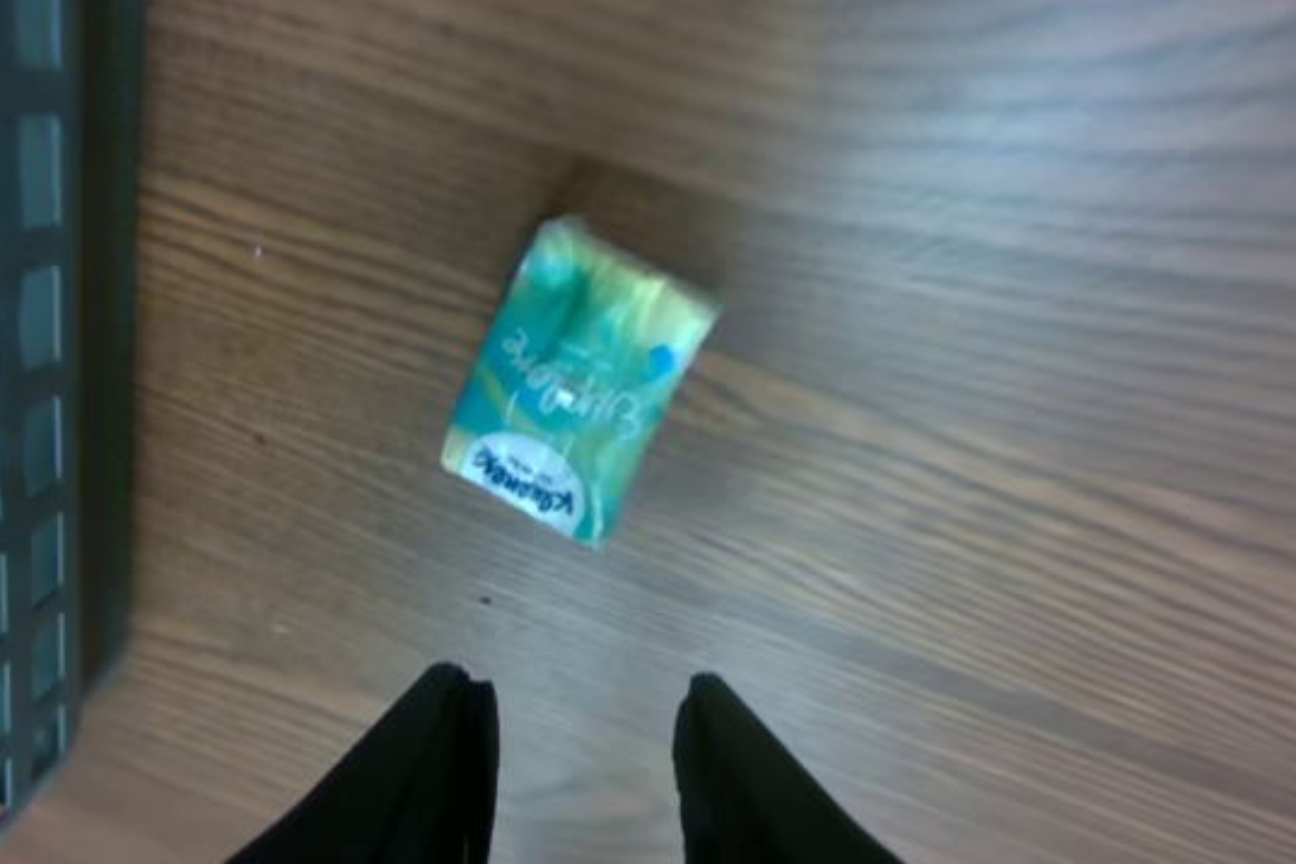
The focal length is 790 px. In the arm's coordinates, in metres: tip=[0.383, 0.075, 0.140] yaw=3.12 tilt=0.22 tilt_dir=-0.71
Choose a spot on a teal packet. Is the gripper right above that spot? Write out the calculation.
Teal packet: pixel (602, 324)
Where the gripper would land: (645, 434)
Offset right in the image ≈ -0.013 m
Offset up in the image ≈ 0.027 m
Image right, in the arm's axes = (cos(yaw), sin(yaw)) = (cos(3.12), sin(3.12)) = (-1.000, 0.022)
Image up, in the arm's axes = (-sin(yaw), cos(yaw)) = (-0.022, -1.000)
Move = offset right × image right + offset up × image up = -0.013 × (-1.000, 0.022) + 0.027 × (-0.022, -1.000) = (0.012, -0.027) m
New position = tip + move = (0.383, 0.075) + (0.012, -0.027) = (0.395, 0.048) m
Length of the move = √(0.012² + (-0.027)²) = 0.030 m
Lined up (within 0.02 m)? 0.030 ≥ 0.02, so no
